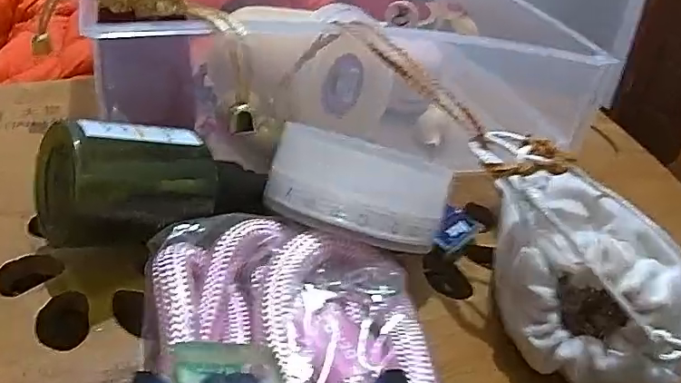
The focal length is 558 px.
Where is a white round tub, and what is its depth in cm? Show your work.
Position in the image: (355, 194)
Edges: (272, 163), (443, 213)
Apparent size = √((443 − 272)² + (213 − 163)²) = 178 px
Actual size ≈ 6.0 cm
Distance = focal length × actual size / apparent size = 558 × 6.0 / 178 = 18.8 cm
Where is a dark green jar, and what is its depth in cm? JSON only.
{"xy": [128, 189], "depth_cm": 16.5}
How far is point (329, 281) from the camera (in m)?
0.170
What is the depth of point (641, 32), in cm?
199.2
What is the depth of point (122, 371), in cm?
16.0
